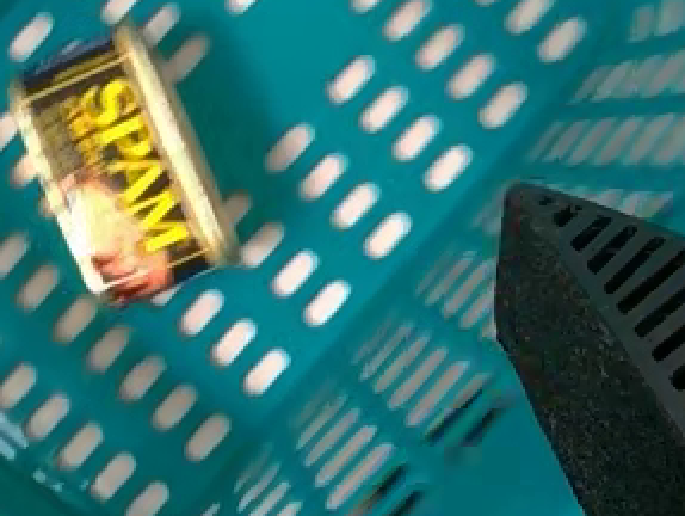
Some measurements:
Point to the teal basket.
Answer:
(x=423, y=361)
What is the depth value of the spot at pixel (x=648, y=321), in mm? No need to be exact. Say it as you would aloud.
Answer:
ninety-five millimetres
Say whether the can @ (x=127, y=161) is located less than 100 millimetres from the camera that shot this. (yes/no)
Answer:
no
